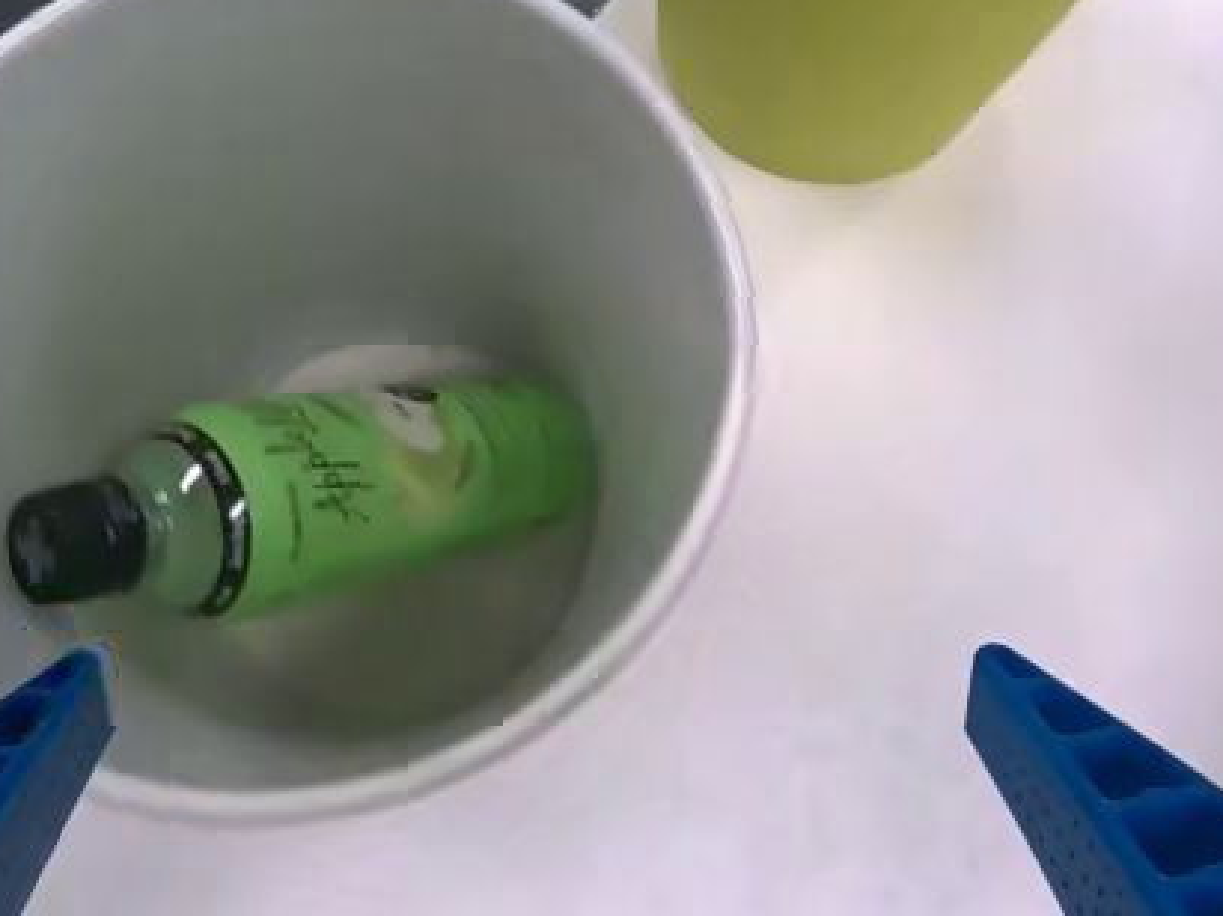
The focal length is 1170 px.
Q: What's the actual width across the plastic bottle?
A: 6.7 cm
